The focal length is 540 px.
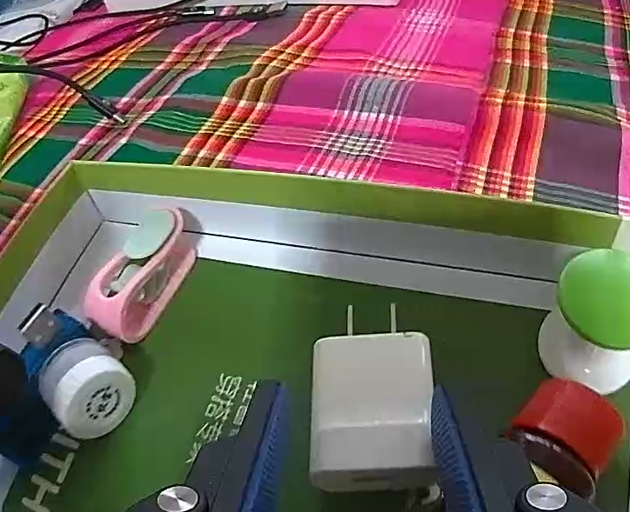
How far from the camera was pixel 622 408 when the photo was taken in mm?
136

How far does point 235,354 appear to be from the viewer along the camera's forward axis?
170mm

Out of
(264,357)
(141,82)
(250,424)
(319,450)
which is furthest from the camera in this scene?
(141,82)

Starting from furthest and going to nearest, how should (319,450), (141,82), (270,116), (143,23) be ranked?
1. (143,23)
2. (141,82)
3. (270,116)
4. (319,450)

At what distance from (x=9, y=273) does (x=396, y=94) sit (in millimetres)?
186

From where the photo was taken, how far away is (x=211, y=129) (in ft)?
0.835

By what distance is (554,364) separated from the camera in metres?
0.144

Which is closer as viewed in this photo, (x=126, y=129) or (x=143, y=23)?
(x=126, y=129)

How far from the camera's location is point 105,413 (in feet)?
0.497

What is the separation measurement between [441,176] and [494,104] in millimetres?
50

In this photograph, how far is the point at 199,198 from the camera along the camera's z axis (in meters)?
0.191

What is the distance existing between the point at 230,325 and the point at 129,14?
33.7cm

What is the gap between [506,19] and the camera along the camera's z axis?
29.9 cm

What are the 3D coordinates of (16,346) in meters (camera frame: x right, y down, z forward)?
(-0.114, 0.034, 0.179)

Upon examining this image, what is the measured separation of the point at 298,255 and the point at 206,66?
0.560 ft

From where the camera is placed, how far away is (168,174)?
0.186 meters

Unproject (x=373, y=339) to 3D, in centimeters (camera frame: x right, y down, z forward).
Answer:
(1.6, 2.3, 14.3)

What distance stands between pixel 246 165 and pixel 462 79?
11.9 cm

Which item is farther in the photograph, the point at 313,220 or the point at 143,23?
the point at 143,23

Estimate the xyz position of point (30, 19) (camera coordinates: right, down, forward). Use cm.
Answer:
(-30.2, -24.7, 46.6)

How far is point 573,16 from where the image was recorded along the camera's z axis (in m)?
0.297

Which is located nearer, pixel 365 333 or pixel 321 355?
pixel 321 355
